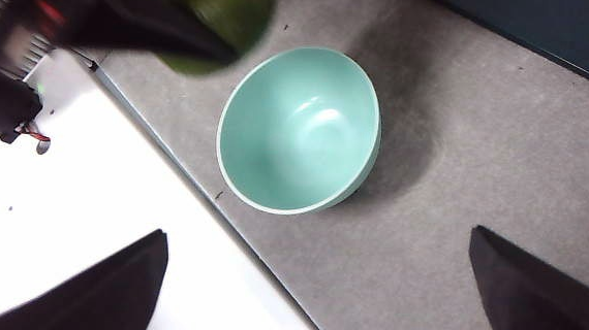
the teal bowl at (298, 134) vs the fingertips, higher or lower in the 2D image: higher
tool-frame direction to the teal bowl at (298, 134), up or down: down
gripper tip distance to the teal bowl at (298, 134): 25 centimetres
